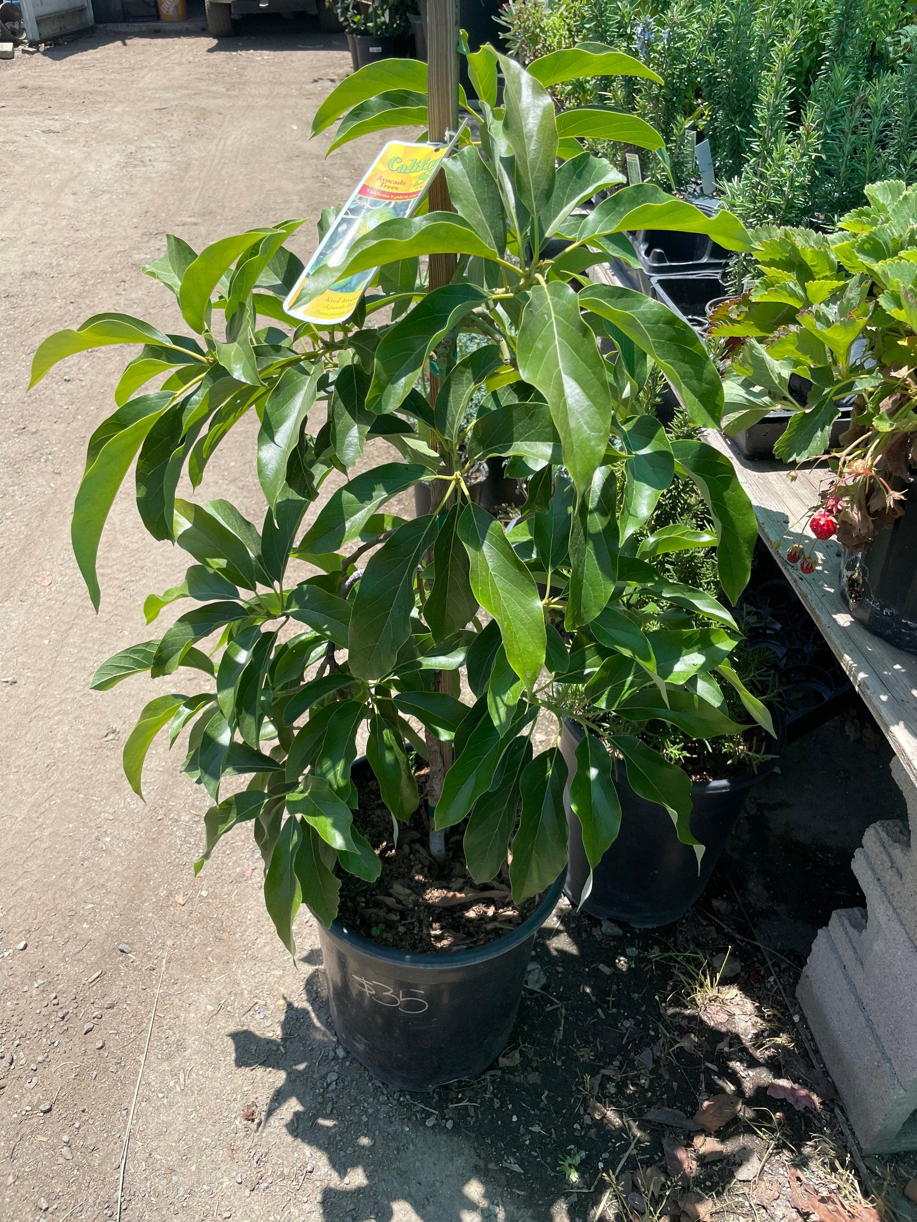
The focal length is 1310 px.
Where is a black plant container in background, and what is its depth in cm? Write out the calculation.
Position in the image: (653, 847)
Opposite edges: (570, 898), (780, 747)
Size in the image = sqrt((780 - 570)^2 + (898 - 747)^2) = 259 px
Real size: about 34.9 cm
Depth = focal length * real size / size in the image = 1310 * 34.9 / 259 = 176.5 cm
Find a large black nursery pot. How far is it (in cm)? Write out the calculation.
Position in the image: (428, 1000)
Opposite edges: (333, 1022), (521, 980)
Size in the image = sqrt((521 - 333)^2 + (1022 - 980)^2) = 193 px
Real size: about 22.6 cm
Depth = focal length * real size / size in the image = 1310 * 22.6 / 193 = 153.4 cm
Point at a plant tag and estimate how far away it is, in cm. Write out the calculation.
Position in the image: (362, 217)
Opposite edges: (303, 319), (421, 146)
Size in the image = sqrt((421 - 303)^2 + (319 - 146)^2) = 209 px
Real size: about 17.5 cm
Depth = focal length * real size / size in the image = 1310 * 17.5 / 209 = 109.7 cm
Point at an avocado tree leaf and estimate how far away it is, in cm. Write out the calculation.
Position in the image: (106, 489)
Opposite edges: (89, 596), (146, 396)
Size in the image = sqrt((146 - 89)^2 + (596 - 396)^2) = 208 px
Real size: about 16.8 cm
Depth = focal length * real size / size in the image = 1310 * 16.8 / 208 = 105.8 cm
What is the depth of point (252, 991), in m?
1.754
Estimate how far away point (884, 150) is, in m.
1.948
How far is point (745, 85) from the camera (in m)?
2.261
